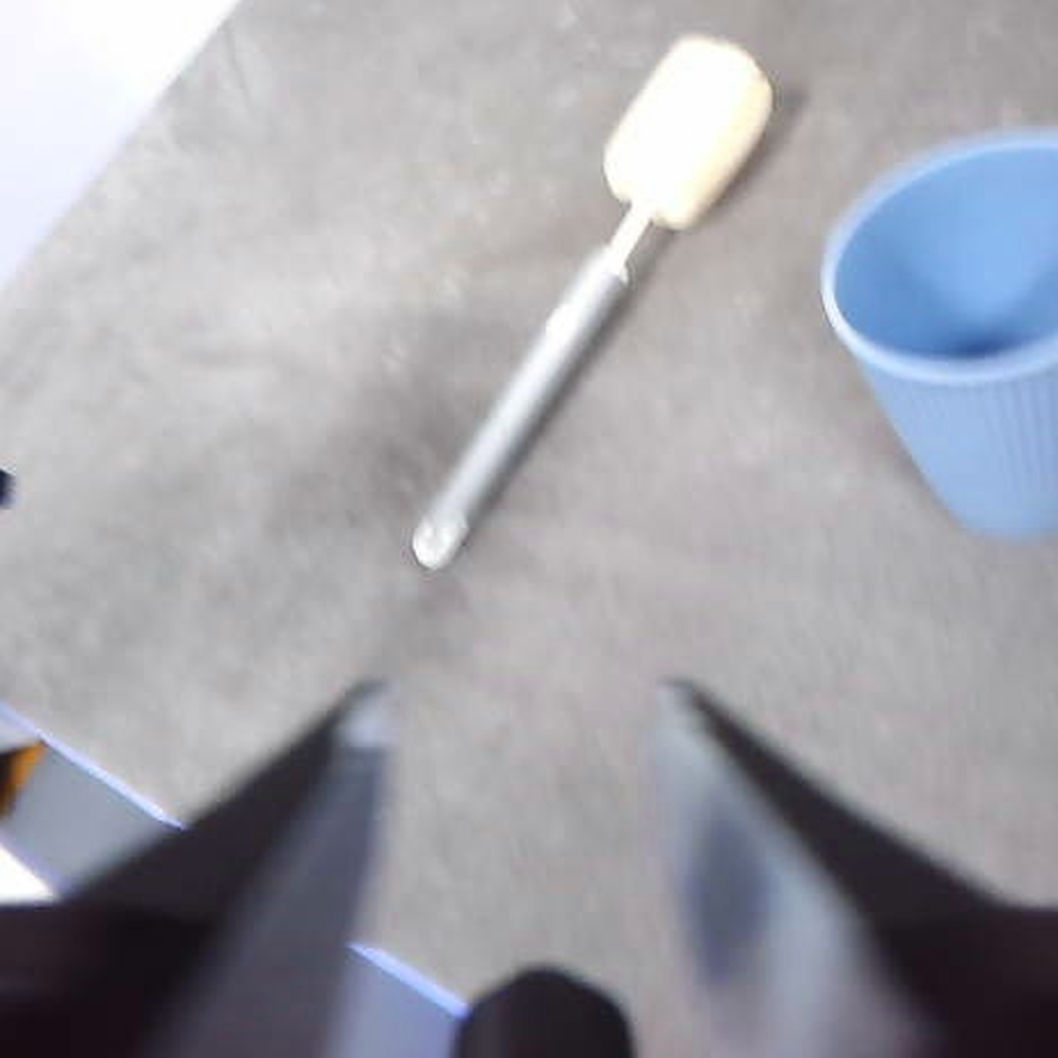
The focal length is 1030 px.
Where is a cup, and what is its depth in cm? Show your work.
Position in the image: (990, 275)
Edges: (945, 503), (1019, 131)
Size in pixels = sqrt((1019 - 945)^2 + (503 - 131)^2) = 379 px
Actual size ≈ 11.2 cm
Distance = focal length * actual size / size in pixels = 1030 * 11.2 / 379 = 30.4 cm
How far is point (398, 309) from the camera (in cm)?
55.0
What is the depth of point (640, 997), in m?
0.31
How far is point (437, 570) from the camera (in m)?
0.44
